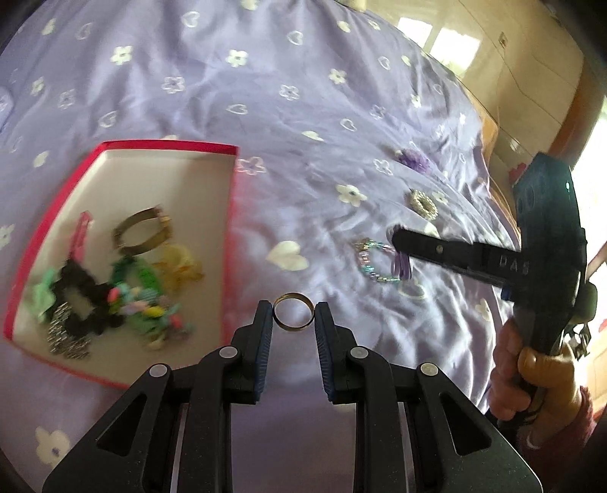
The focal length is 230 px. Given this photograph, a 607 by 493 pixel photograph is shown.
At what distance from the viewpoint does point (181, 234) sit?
0.689 feet

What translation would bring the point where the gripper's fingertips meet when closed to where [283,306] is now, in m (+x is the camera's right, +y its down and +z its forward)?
(-0.007, 0.012, 0.057)

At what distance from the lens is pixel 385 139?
0.49 m

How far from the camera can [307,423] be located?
112 mm

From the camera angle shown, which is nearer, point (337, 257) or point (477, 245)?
point (477, 245)

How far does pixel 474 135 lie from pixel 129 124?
1047mm

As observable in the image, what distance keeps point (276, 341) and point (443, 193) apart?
473 mm

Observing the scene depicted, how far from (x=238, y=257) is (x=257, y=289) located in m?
0.04

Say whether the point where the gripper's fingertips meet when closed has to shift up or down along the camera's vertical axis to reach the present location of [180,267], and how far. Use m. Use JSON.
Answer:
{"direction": "up", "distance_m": 0.021}

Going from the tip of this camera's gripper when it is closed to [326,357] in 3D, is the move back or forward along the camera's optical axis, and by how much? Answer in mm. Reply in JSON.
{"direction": "back", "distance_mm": 49}

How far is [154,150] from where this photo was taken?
261 mm

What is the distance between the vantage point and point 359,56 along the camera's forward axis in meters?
0.41

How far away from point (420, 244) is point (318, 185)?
186 millimetres

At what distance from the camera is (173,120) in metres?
0.31

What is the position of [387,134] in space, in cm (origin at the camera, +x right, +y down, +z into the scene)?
(23.9, -29.0, 50.5)

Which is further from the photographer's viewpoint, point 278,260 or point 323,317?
point 278,260

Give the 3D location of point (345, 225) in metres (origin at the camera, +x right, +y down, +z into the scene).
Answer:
(0.062, -0.028, 0.273)

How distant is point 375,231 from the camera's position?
0.923 feet

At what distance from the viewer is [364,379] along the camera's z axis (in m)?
0.07

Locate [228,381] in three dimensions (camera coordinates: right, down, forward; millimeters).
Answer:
(-22, 44, 67)

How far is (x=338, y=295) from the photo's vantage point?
20.8 cm

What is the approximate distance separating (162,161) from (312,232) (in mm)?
221

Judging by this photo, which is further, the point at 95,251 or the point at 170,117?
the point at 170,117

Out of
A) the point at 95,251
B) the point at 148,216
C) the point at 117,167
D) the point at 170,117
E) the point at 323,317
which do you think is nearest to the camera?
the point at 323,317

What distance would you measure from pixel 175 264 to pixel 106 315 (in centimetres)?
7.1

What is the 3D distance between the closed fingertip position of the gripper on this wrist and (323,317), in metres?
0.03

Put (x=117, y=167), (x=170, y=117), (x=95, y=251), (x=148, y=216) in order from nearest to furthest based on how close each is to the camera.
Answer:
(x=95, y=251), (x=148, y=216), (x=117, y=167), (x=170, y=117)
